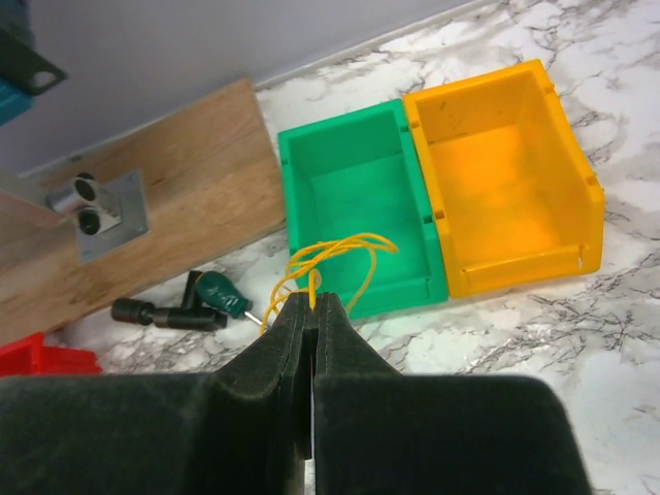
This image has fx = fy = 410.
Reading the photo left to right like a line of English text, do you come to the yellow bin near (x=517, y=196) after or before the photo's centre? Answer: after
Would shoving the yellow bin near (x=517, y=196) rightward bring it closer to the middle of the picture? Answer: no
